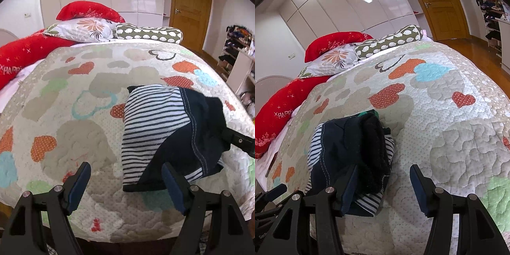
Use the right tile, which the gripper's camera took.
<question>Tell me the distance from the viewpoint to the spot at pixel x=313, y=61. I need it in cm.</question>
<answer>66.0 centimetres or so.</answer>
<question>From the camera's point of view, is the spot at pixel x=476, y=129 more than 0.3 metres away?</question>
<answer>no</answer>
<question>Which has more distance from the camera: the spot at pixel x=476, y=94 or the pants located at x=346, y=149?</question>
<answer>The spot at pixel x=476, y=94.</answer>
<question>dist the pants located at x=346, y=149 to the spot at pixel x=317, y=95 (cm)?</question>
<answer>That's roughly 58.3 centimetres.</answer>
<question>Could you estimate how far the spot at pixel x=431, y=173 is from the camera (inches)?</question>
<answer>Estimated at 5.0 inches.</answer>
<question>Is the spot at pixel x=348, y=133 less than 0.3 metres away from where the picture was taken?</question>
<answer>yes</answer>
